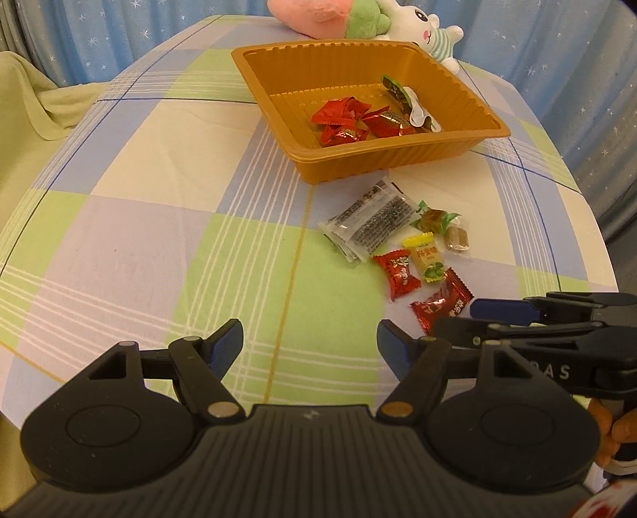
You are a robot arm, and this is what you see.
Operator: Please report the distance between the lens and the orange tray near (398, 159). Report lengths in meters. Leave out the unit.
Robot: 0.278
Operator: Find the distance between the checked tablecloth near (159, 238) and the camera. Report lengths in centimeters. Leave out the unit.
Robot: 22.5
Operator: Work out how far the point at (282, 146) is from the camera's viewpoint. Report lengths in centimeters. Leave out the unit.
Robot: 20.3
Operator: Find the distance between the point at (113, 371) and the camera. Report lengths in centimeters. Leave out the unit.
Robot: 7.4
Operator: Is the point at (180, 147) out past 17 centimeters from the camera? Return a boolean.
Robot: True
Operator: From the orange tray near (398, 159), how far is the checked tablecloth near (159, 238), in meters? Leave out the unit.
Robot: 0.235
